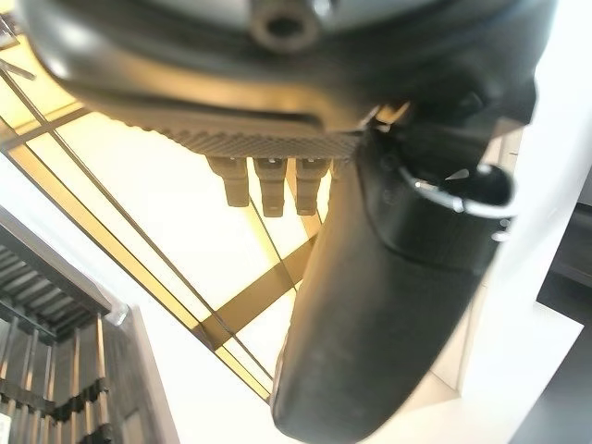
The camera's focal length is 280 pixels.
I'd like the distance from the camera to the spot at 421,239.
5.4 cm.
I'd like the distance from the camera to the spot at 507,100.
5.1 cm.
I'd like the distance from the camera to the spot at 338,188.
6.4 cm.
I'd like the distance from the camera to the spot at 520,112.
5.3 cm.
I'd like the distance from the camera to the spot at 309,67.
4.6 cm.
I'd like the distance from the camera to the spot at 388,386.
7.7 cm.
